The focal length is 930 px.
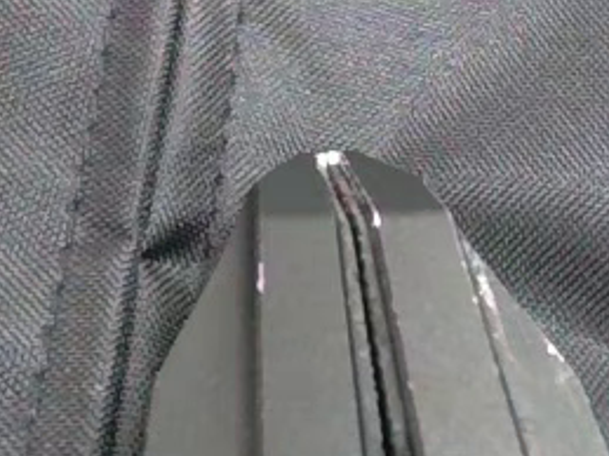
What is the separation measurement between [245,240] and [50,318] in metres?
0.024

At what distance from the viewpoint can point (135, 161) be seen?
97 mm

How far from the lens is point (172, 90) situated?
0.101 m

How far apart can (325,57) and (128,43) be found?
0.076ft

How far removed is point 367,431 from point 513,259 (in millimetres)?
45

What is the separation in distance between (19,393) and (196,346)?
0.078 feet

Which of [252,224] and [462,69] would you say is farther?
[462,69]

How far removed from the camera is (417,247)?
0.079m

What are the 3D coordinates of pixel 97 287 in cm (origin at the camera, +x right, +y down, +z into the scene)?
(-2.0, 0.6, 9.0)

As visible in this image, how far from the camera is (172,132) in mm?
99

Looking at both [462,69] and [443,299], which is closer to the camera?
[443,299]

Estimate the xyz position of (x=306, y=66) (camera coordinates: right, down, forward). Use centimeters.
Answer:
(0.0, -1.9, 10.7)

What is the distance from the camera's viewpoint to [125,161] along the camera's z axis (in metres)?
0.097

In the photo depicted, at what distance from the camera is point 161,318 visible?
0.090 m

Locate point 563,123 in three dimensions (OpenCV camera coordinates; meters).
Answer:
(0.030, -0.013, 0.111)

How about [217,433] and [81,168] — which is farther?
[81,168]

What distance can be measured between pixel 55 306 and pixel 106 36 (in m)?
0.032

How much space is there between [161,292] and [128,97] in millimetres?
23

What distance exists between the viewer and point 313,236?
7.7 cm

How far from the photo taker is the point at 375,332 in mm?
70

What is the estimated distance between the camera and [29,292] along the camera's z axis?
89 millimetres
